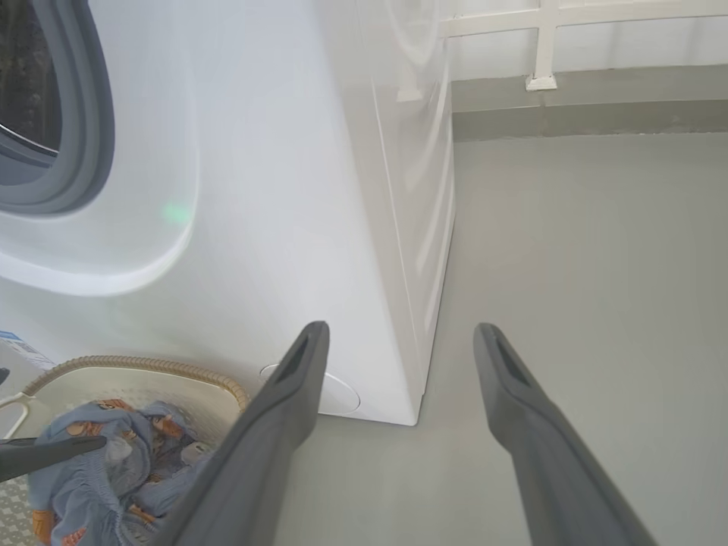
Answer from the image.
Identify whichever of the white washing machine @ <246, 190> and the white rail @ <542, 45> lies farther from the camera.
white rail
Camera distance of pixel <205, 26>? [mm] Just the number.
170
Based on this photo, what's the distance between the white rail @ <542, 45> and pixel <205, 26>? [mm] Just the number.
923
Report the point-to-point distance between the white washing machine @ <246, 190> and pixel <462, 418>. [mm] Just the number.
319
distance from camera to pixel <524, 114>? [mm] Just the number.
837
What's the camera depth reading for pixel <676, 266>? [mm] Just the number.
485
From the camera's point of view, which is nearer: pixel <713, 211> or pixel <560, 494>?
pixel <560, 494>
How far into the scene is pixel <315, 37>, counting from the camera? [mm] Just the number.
161
